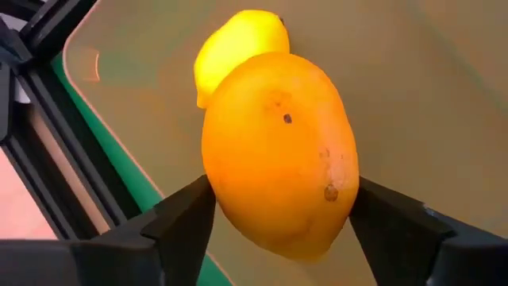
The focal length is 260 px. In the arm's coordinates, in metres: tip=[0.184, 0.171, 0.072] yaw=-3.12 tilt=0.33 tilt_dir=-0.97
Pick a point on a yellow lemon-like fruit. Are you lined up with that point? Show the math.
Yellow lemon-like fruit: at (251, 35)
Spot straight below the gripper: (279, 190)
Offset right in the picture ≈ -0.018 m
Offset up in the picture ≈ 0.076 m
Picture right, in the arm's axes = (cos(yaw), sin(yaw)) = (cos(-3.12), sin(-3.12)) = (-1.000, -0.022)
Picture up, in the arm's axes = (-sin(yaw), cos(yaw)) = (0.022, -1.000)
Move = offset right · picture right + offset up · picture up = -0.018 · (-1.000, -0.022) + 0.076 · (0.022, -1.000) = (0.020, -0.076) m
Target = tip + move = (0.184, 0.171) + (0.020, -0.076) = (0.204, 0.095) m
Distance to move = √(0.020² + (-0.076)²) = 0.079 m
Lined up (within 0.02 m)? 0.079 ≥ 0.02, so no
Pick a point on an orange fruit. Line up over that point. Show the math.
Orange fruit: at (279, 148)
Spot straight below the gripper: (279, 190)
Offset right in the picture ≈ 0.003 m
Offset up in the picture ≈ 0.021 m
Picture right, in the arm's axes = (cos(yaw), sin(yaw)) = (cos(-3.12), sin(-3.12)) = (-1.000, -0.022)
Picture up, in the arm's axes = (-sin(yaw), cos(yaw)) = (0.022, -1.000)
Move = offset right · picture right + offset up · picture up = 0.003 · (-1.000, -0.022) + 0.021 · (0.022, -1.000) = (-0.003, -0.021) m
Target = tip + move = (0.184, 0.171) + (-0.003, -0.021) = (0.181, 0.150) m
Distance to move = √((-0.003)² + (-0.021)²) = 0.021 m
Lined up to begin with (within 0.02 m)? 0.021 ≥ 0.02, so no
